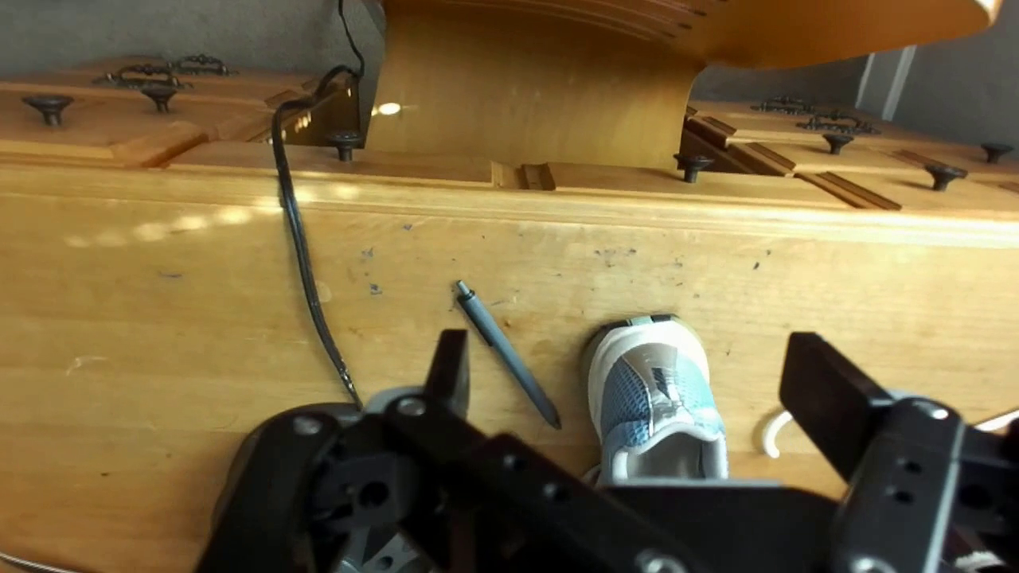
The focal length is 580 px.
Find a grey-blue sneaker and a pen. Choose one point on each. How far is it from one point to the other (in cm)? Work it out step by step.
Grey-blue sneaker: pixel (656, 419), depth ≈ 32.8 cm
Pen: pixel (475, 311), depth ≈ 38.8 cm
Gap across the image ≈ 12.0 cm
Depth gap = 38.8 - 32.8 = 6.0 cm
Total distance = sqrt(gap across the image^2 + depth gap^2) = sqrt(12.0^2 + 6.0^2) = 13.4 cm
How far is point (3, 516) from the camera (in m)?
0.45
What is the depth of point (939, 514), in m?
0.08
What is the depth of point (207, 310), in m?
0.39
